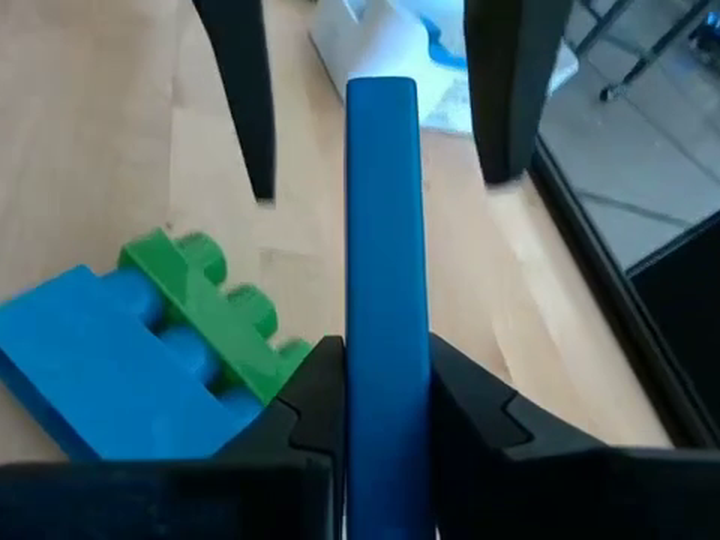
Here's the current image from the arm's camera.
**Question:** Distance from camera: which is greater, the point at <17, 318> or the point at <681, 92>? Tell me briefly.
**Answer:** I'd go with the point at <681, 92>.

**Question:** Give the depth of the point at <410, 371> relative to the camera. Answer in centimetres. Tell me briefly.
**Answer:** 8.6 centimetres.

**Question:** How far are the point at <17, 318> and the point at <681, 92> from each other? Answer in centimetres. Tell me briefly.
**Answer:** They're about 494.4 centimetres apart.

